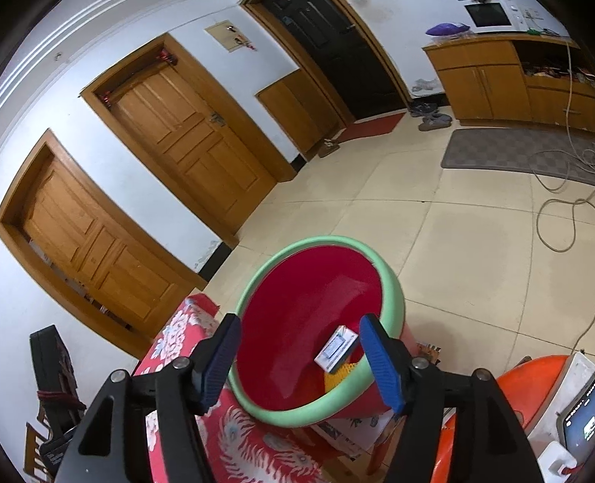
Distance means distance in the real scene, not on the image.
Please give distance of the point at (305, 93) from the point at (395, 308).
256.6 centimetres

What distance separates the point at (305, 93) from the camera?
214.7 centimetres

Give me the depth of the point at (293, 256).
34.7 centimetres

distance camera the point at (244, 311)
33.8 centimetres

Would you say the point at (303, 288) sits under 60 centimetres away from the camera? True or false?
True

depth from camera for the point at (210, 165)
200.0 centimetres

